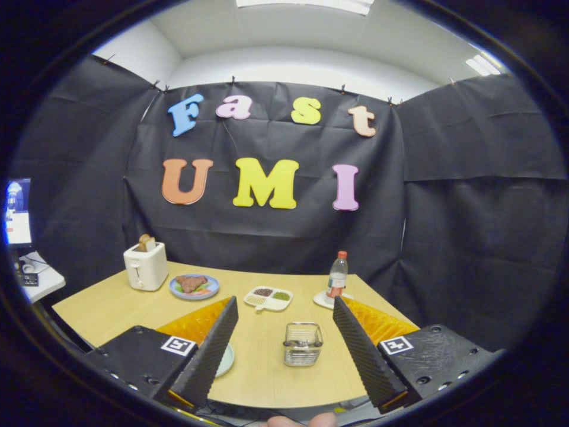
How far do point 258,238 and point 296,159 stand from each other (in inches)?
22.20

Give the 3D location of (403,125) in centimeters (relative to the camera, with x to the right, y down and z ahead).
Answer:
(85.6, -74.4, 103.8)

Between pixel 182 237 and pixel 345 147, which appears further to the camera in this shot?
pixel 345 147

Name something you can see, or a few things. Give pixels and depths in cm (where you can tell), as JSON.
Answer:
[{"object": "bottle", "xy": [338, 277], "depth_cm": 59.8}, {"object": "white toaster", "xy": [146, 266], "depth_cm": 49.7}, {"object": "screen", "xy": [18, 212]}, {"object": "wooden table", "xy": [262, 379]}, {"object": "pale green plate", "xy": [226, 360]}, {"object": "wire cutlery holder", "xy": [302, 343]}]

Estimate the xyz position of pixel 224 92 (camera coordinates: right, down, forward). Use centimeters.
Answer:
(-43.4, -99.5, 104.4)

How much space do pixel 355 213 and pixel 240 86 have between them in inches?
51.08

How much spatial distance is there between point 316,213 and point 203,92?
129.1cm

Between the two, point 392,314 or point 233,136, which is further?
point 233,136

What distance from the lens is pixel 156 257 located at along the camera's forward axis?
0.568 meters

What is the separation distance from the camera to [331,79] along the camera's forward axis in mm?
1110

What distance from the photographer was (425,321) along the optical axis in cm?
72.7

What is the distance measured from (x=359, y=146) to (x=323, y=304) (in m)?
1.066

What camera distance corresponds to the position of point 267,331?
16.82 inches

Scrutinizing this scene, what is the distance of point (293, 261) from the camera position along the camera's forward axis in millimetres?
1072

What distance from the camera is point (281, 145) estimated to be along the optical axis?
1085mm

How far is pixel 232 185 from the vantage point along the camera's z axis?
3.441ft

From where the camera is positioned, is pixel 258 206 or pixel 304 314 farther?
pixel 258 206

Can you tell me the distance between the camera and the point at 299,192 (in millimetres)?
1086
